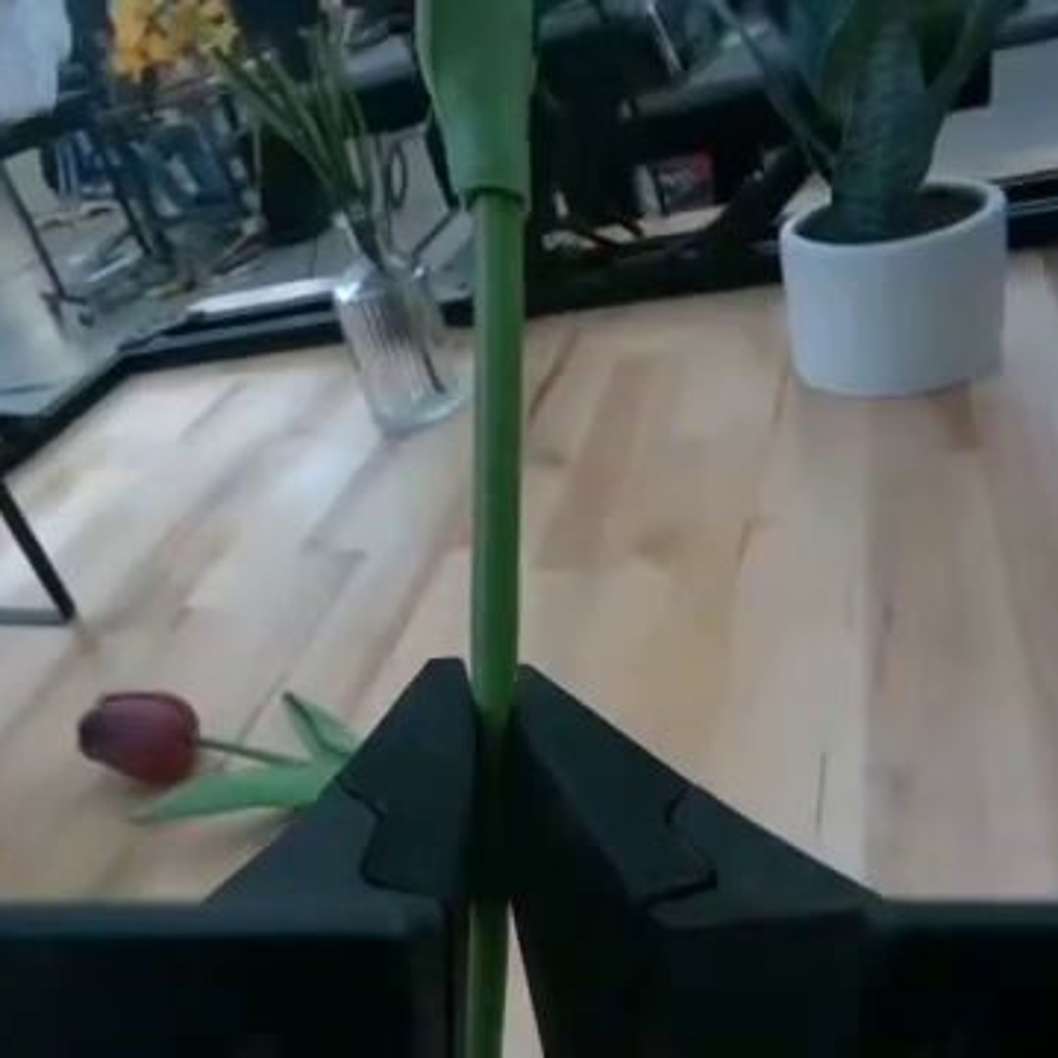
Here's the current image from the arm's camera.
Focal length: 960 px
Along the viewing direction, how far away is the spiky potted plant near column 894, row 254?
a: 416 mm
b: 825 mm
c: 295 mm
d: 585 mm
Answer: a: 416 mm
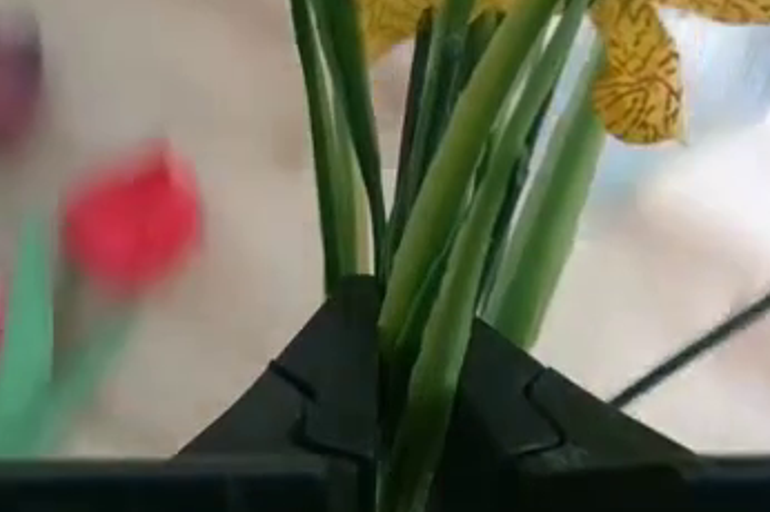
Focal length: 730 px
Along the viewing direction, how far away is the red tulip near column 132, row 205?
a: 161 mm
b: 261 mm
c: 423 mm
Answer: b: 261 mm
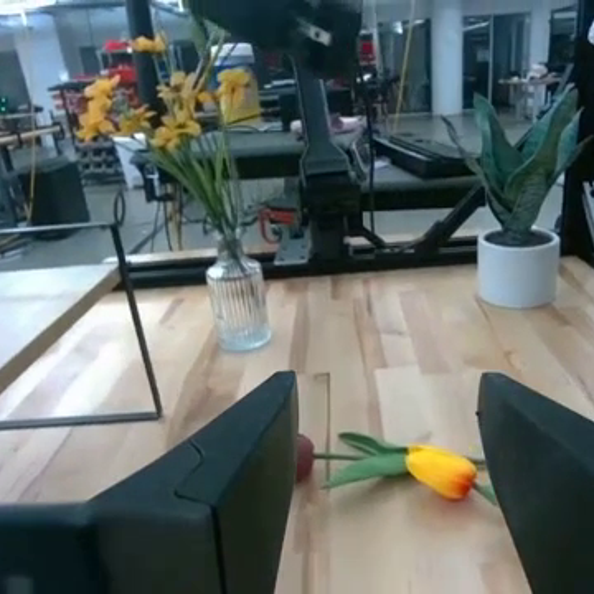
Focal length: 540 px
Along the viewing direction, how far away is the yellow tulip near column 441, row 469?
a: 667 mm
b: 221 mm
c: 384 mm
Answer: c: 384 mm
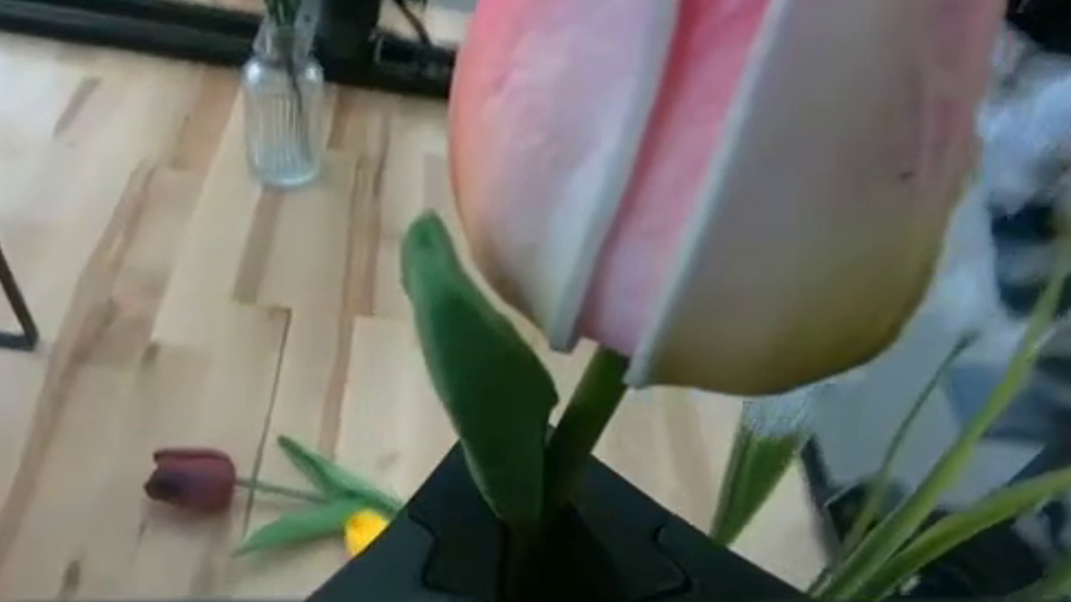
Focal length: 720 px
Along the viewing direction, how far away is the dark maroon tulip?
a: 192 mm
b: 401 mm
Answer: b: 401 mm
